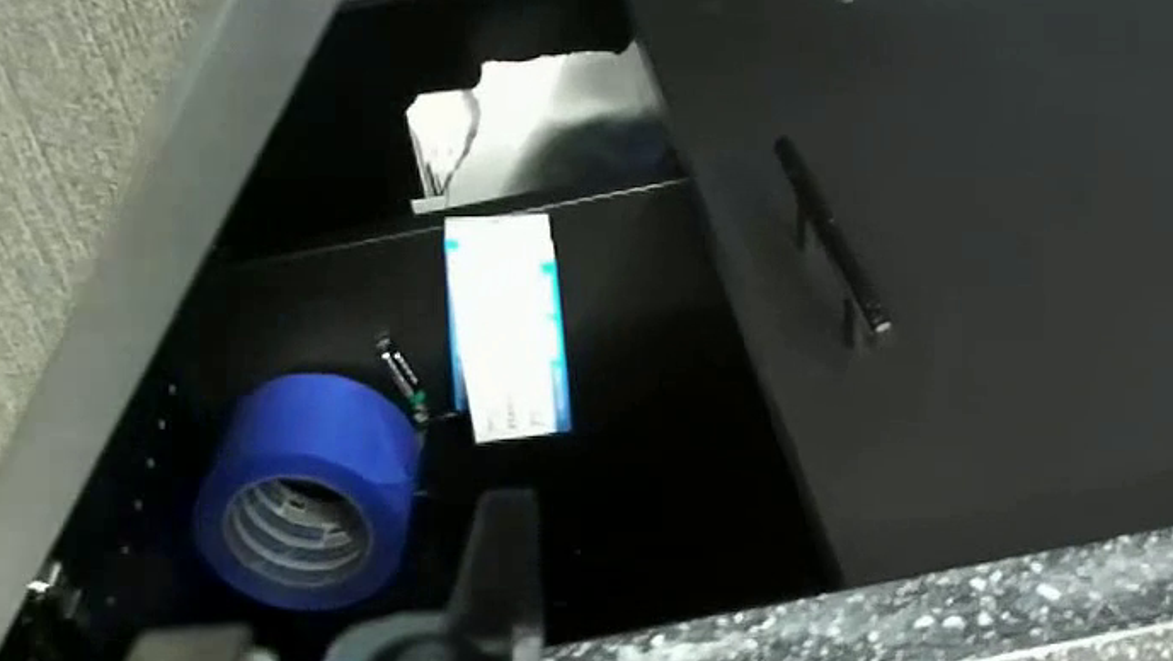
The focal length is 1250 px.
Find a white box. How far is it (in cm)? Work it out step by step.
Location: (506, 331)
Edges: (449, 332), (563, 321)
Size in pixels = √((563 − 449)² + (332 − 321)²) = 115 px
Actual size ≈ 6.0 cm
Depth = focal length × actual size / size in pixels = 1250 × 6.0 / 115 = 65.2 cm
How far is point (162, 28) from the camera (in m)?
1.021
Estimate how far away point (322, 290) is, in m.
0.673
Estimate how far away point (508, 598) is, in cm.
12.9
